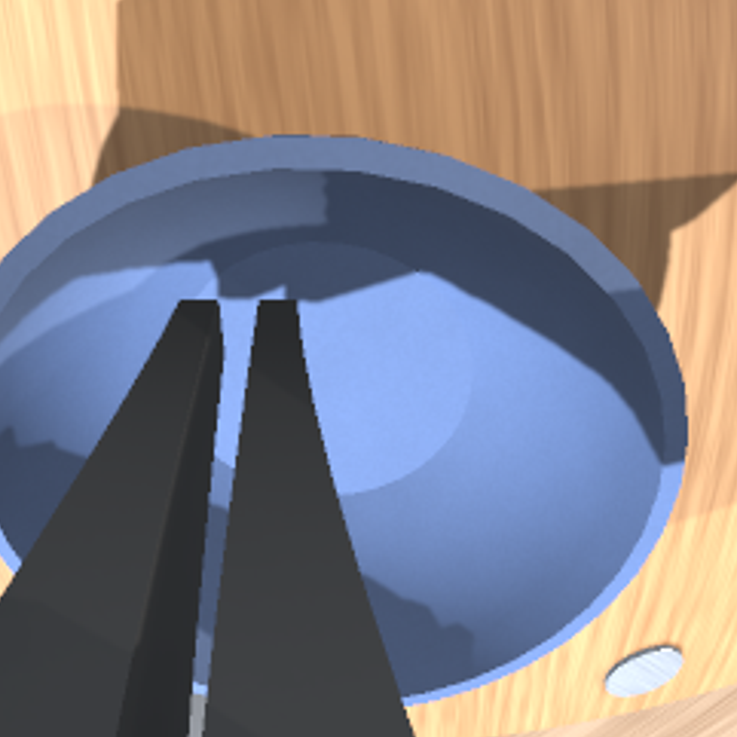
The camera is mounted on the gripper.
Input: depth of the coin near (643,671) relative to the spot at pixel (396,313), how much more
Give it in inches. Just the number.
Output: 2.3
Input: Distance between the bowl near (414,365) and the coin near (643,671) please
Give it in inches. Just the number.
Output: 4.5
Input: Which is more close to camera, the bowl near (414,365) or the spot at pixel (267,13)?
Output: spot at pixel (267,13)
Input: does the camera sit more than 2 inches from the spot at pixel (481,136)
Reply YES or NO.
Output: YES
